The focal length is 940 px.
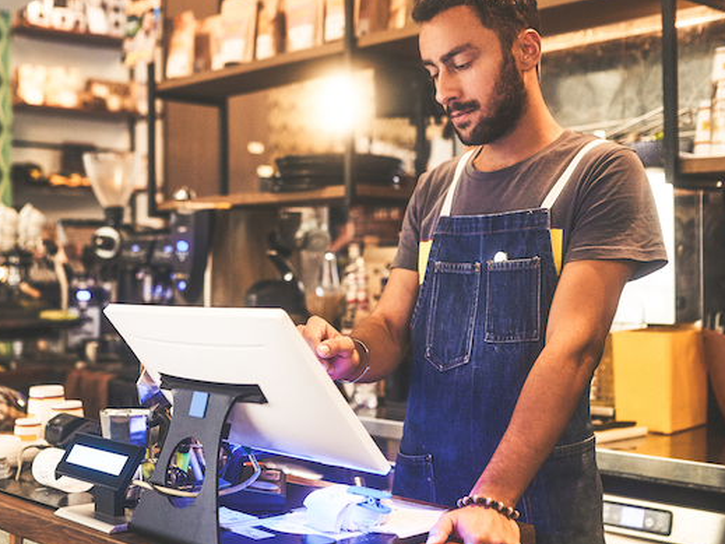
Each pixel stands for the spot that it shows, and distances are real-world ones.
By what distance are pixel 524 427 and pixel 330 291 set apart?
191 cm

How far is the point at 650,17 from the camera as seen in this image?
2638mm

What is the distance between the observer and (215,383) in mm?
1167

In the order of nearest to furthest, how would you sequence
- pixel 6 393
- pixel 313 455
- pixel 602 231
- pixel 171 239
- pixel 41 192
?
pixel 313 455 → pixel 602 231 → pixel 6 393 → pixel 171 239 → pixel 41 192

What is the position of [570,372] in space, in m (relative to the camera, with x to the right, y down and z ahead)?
(0.31, 0.15, 1.44)

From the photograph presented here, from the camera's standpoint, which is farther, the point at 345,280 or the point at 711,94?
the point at 345,280

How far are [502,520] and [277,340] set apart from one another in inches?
17.0

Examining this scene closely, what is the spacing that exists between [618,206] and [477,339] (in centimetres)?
34

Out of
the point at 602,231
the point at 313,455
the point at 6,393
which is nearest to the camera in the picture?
the point at 313,455

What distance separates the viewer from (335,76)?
3.42m

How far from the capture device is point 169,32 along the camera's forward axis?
358 centimetres

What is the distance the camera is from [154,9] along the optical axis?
140 inches

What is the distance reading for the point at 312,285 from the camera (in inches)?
135

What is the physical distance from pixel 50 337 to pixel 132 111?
2909 mm

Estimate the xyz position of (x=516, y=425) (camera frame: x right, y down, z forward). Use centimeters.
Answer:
(23, 23, 141)

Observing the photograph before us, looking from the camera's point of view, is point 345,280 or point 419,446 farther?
point 345,280

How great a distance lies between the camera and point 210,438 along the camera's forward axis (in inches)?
45.0

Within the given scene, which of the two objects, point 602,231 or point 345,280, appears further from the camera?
point 345,280

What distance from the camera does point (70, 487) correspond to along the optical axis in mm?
1521

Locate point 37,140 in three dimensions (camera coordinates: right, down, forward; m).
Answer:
(-2.33, -0.94, 6.58)

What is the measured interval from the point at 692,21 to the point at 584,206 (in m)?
1.26

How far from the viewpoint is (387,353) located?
1.72 m

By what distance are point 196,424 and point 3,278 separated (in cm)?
326
